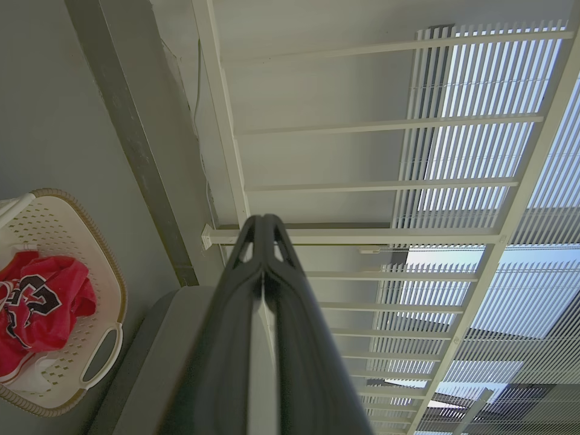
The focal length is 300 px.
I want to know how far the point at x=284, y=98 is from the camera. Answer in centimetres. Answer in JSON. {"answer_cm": 100.7}
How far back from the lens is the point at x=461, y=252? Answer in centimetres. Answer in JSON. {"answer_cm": 115.2}
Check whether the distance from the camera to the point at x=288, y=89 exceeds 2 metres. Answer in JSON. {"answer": false}
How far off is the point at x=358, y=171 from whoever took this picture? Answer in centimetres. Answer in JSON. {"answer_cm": 113.6}
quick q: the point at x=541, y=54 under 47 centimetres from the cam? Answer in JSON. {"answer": false}
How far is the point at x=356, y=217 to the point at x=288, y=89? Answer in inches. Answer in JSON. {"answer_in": 22.4}
